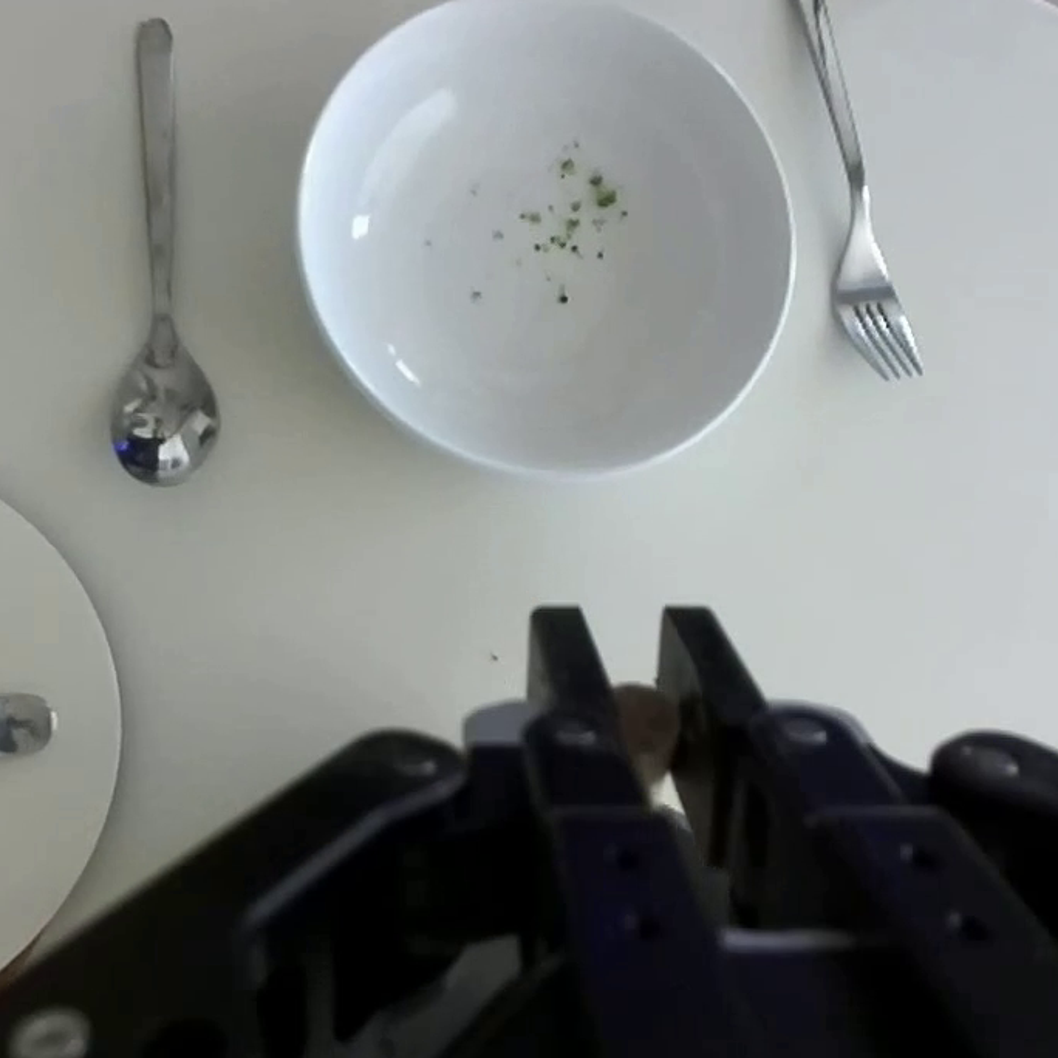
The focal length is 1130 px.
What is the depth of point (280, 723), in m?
0.426
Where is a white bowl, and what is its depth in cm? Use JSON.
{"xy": [546, 303], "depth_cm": 44.4}
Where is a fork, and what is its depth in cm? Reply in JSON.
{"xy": [862, 288], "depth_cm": 46.6}
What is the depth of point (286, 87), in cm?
44.5
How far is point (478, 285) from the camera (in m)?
0.441
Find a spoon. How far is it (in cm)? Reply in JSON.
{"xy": [167, 407], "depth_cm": 40.8}
